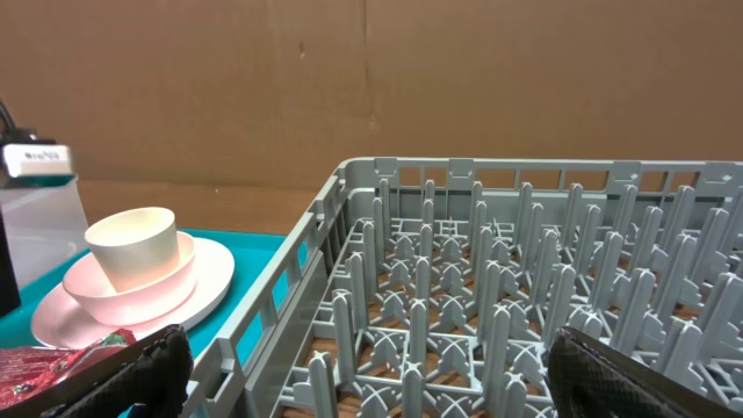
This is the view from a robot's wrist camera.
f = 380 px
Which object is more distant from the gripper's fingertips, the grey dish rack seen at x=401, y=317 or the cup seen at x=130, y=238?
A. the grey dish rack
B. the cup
B

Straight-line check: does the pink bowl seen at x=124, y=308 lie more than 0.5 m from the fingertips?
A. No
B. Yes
A

